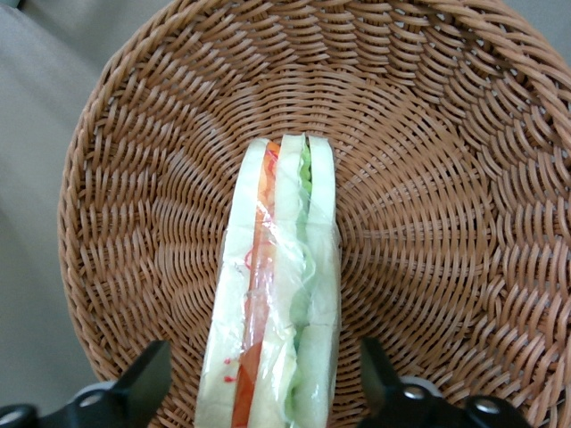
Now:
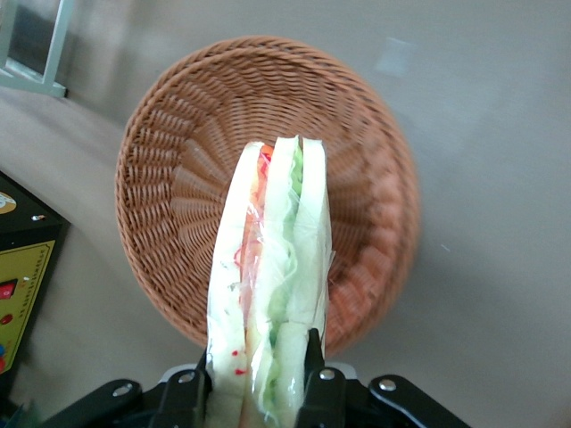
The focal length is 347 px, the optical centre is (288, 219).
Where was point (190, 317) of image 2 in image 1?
hidden
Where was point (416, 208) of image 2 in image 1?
out of view
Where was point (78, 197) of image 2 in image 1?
[10, 164]
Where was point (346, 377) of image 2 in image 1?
on the gripper
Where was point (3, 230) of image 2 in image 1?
out of view
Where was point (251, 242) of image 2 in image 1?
moved
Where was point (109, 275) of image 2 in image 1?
[35, 290]
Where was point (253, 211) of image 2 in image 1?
moved
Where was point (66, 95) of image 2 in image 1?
[20, 6]
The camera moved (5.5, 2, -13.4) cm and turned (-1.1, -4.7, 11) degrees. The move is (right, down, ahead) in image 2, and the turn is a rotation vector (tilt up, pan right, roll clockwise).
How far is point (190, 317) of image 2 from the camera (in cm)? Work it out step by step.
In image 1: hidden, so can't triangulate
Depth by eye: about 35.6 cm
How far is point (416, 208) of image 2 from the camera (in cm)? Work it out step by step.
In image 1: out of view, so can't triangulate
Depth by eye: about 26.6 cm
